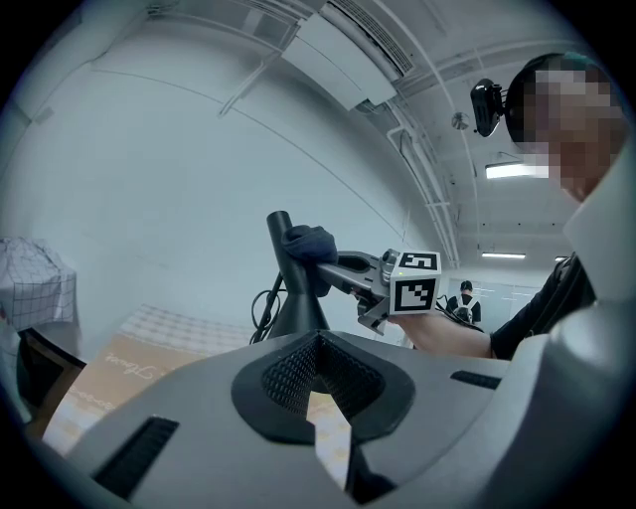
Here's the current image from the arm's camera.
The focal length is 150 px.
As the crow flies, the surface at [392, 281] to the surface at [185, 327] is 87.6 cm.
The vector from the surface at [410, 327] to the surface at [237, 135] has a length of 134.1 cm.
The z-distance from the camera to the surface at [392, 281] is 17.8 cm.
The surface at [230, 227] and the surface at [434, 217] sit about 299.1 cm from each other.
